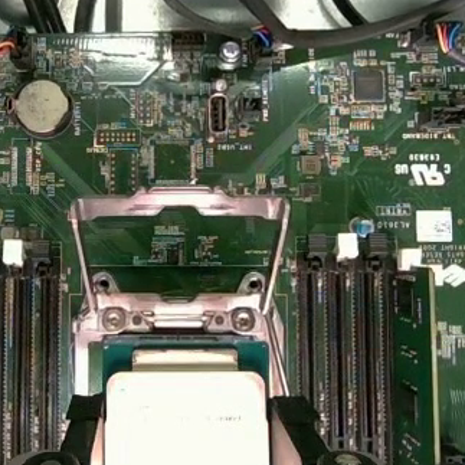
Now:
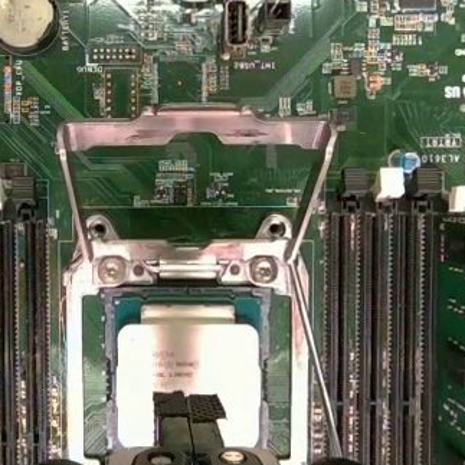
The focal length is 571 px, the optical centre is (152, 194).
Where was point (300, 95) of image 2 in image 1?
[273, 172]
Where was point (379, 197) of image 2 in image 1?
[338, 258]
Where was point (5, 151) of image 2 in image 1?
[25, 217]
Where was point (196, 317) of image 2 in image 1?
[186, 361]
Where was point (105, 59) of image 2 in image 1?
[110, 142]
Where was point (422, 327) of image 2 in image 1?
[382, 371]
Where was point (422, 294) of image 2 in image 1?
[380, 341]
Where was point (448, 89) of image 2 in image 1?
[398, 167]
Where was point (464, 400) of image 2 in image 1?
[416, 435]
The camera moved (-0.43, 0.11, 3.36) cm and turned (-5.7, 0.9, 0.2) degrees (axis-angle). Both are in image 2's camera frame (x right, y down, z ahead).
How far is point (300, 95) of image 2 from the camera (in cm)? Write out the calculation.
Same point in image 1: (273, 172)
Lens distortion: small
With the camera's turn undone = (273, 172) rotated by (5.7, -0.9, -0.2) degrees = (265, 114)
Shift in x = 265 - 300 = -35 px
Pixels from centre = 265 - 152 = 113 px
Depth = (focal length * move right - pixels from centre * move ahead) / shift = (571 * (-0.43) - 113 * 3.36) / (-35) = (-245.53 - 379.68) / (-35) = -625.21 / (-35) = 17.9 cm
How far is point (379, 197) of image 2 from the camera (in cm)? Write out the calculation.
Same point in image 1: (338, 258)
Lens distortion: small
With the camera's turn undone = (338, 258) rotated by (5.7, -0.9, -0.2) degrees = (327, 200)
Shift in x = 327 - 379 = -52 px
Pixels from centre = 327 - 152 = 175 px
Depth = (focal length * move right - pixels from centre * move ahead) / shift = (571 * (-0.43) - 175 * 3.36) / (-52) = (-245.53 - 588) / (-52) = -833.53 / (-52) = 16.0 cm
